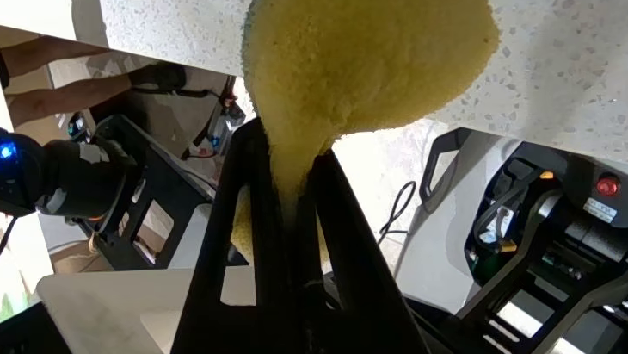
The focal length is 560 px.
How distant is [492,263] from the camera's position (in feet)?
3.543

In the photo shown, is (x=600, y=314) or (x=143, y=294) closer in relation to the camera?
(x=143, y=294)

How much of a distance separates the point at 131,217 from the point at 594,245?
2.376 ft

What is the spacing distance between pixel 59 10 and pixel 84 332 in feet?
1.551

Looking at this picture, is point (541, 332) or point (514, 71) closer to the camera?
point (514, 71)

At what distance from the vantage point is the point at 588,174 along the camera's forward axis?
0.901m

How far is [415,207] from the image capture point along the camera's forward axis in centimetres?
121.3

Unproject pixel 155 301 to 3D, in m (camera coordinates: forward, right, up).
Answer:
(0.335, -0.098, -0.077)

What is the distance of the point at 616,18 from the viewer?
215 mm

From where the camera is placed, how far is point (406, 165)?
1234mm

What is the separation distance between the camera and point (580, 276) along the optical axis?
94.1 cm

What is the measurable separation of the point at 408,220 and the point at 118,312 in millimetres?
980

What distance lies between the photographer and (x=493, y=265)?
107.9cm

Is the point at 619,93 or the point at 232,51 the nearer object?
the point at 619,93

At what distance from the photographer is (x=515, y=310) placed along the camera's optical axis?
37.83 inches

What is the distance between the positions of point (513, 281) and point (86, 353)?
83.0cm

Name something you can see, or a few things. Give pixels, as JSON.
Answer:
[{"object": "sponge", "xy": [361, 14]}]

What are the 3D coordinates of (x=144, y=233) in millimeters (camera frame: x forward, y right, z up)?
(604, -190, -63)
